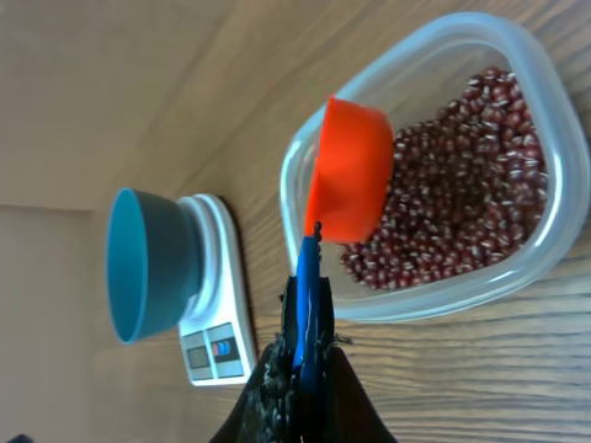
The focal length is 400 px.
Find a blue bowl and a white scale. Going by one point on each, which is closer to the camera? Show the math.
Blue bowl: at (154, 265), depth ≈ 37.2 cm
White scale: at (214, 327), depth ≈ 43.7 cm
Comparison: 37.2 < 43.7
Closer to the camera: blue bowl
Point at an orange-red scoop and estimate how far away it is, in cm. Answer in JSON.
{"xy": [353, 164], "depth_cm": 15.4}
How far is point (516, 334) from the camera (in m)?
0.209
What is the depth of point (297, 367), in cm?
7.8
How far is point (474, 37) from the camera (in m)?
0.159
